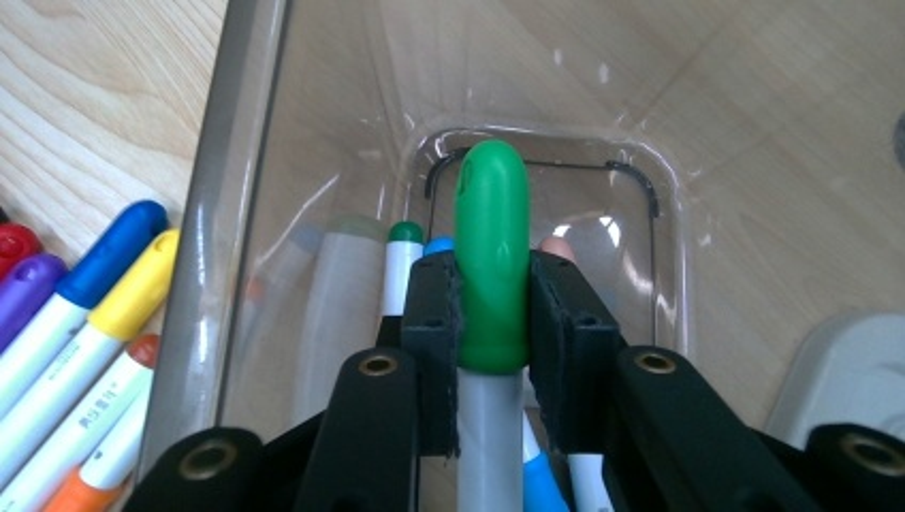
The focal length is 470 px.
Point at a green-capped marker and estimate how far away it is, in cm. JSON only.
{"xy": [491, 188], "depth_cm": 10.2}
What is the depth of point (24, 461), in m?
0.17
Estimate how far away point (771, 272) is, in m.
0.21
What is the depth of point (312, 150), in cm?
20.6
